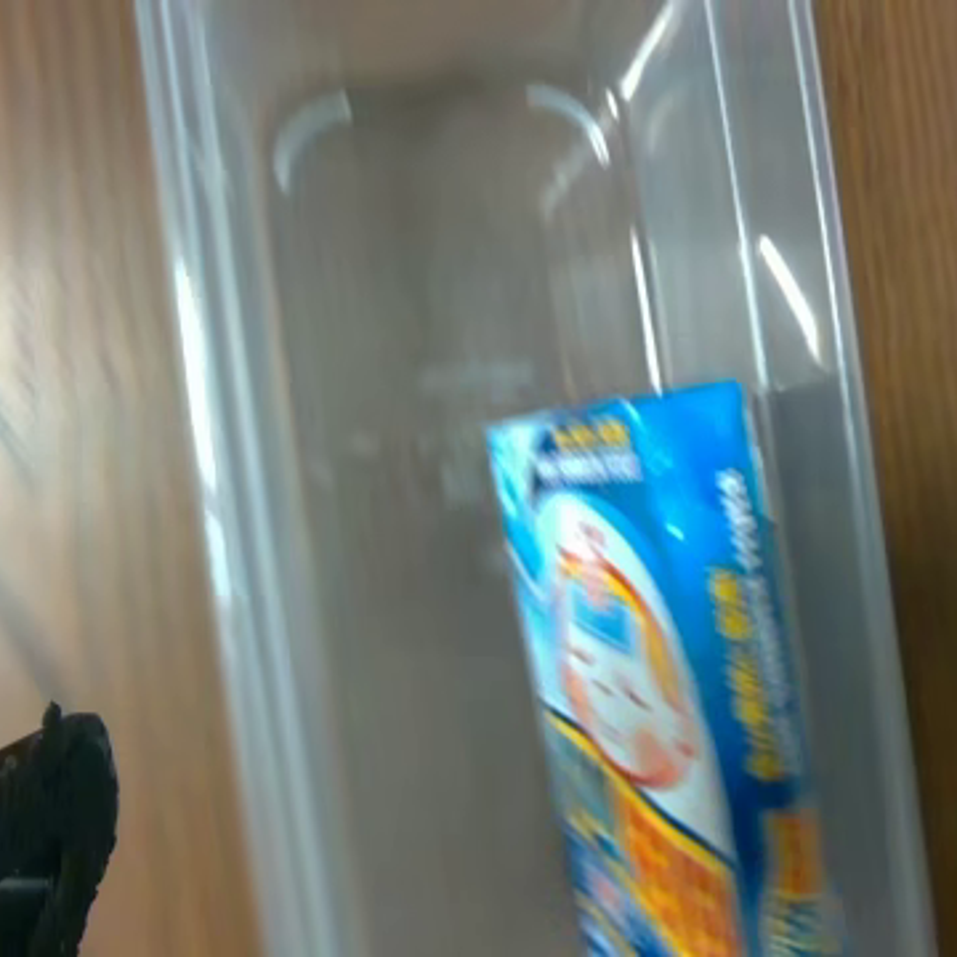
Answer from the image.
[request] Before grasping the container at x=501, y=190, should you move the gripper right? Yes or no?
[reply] no
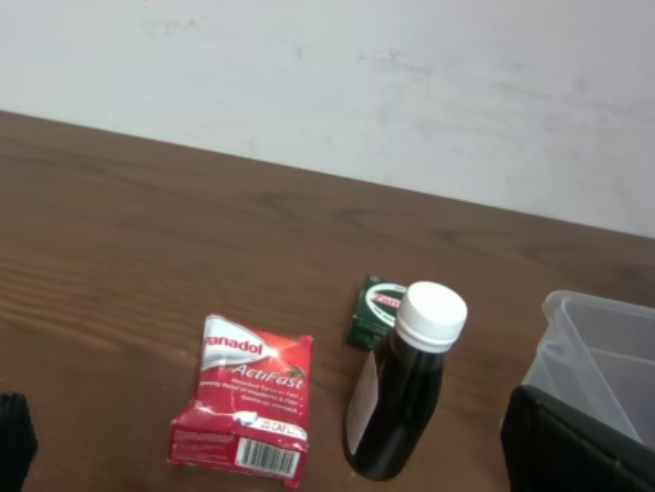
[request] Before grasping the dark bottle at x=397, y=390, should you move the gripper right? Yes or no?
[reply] yes
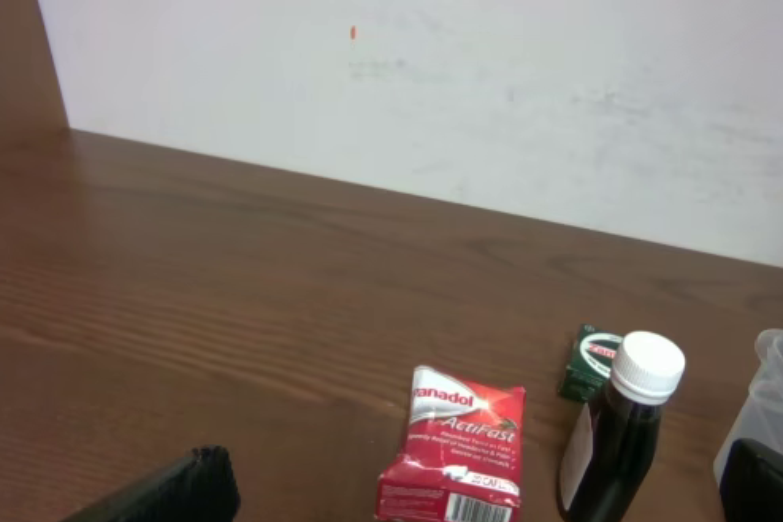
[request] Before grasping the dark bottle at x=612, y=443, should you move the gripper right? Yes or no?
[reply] yes
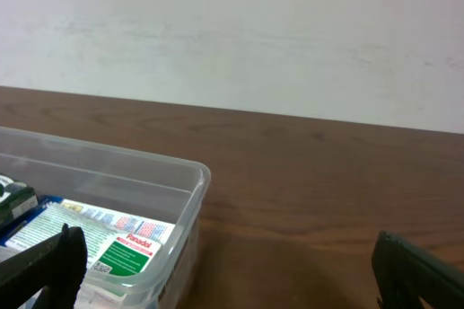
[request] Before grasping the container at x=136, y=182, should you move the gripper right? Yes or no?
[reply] no
